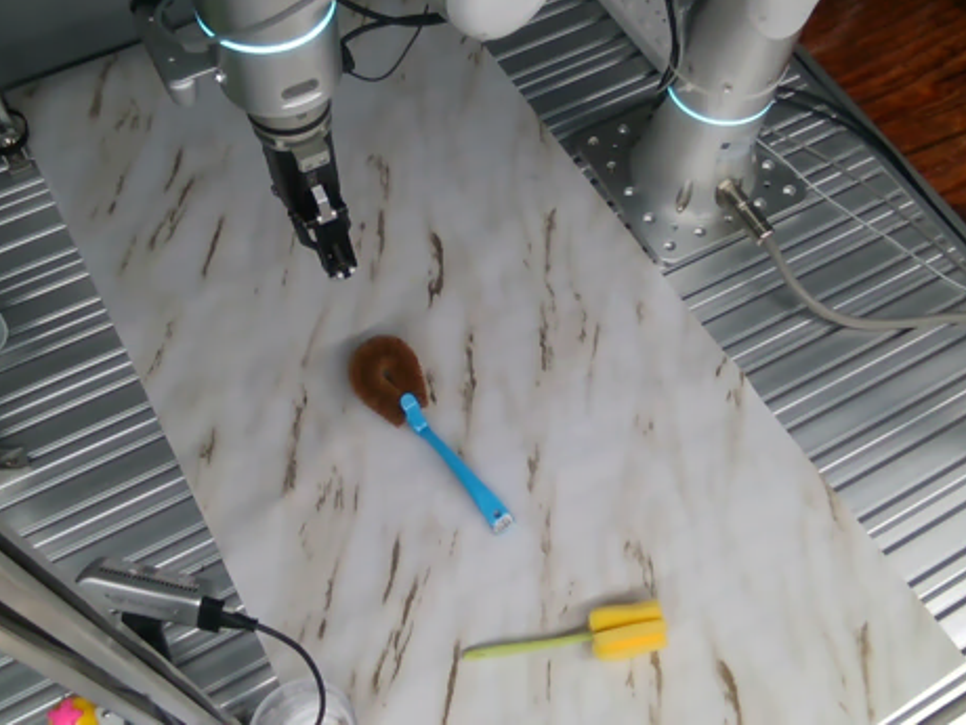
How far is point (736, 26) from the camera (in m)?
0.965
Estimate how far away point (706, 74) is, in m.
1.032
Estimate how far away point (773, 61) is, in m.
1.007
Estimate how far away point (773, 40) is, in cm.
97.5
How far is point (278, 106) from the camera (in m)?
0.733
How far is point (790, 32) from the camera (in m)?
0.976
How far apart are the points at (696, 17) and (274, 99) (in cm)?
49.9
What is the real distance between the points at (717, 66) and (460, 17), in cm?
46.9
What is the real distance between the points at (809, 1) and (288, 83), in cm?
53.5
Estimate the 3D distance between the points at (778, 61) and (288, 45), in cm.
56.1
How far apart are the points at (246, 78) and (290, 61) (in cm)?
3.6
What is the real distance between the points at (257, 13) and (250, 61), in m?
0.056
